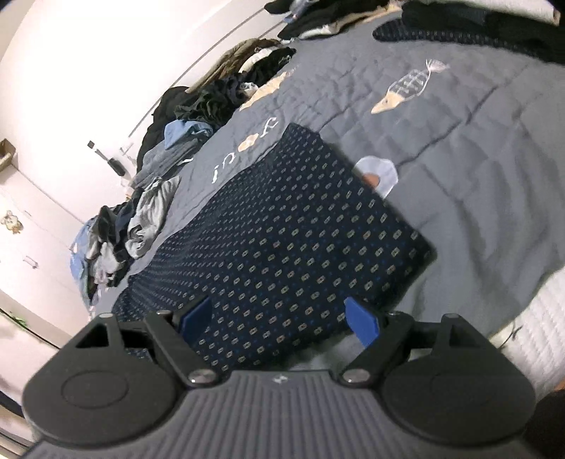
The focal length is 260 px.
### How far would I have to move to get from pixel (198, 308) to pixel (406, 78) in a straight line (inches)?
Roughly 15.0 inches in a straight line.

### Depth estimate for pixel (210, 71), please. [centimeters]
Maybe 127.3 centimeters.

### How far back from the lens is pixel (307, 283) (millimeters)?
Pixel (307, 283) sits about 195 millimeters away.

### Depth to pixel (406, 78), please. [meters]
It's 0.291 meters away.

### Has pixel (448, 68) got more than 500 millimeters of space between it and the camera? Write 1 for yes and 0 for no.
0

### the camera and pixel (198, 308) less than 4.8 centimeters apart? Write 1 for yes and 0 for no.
0

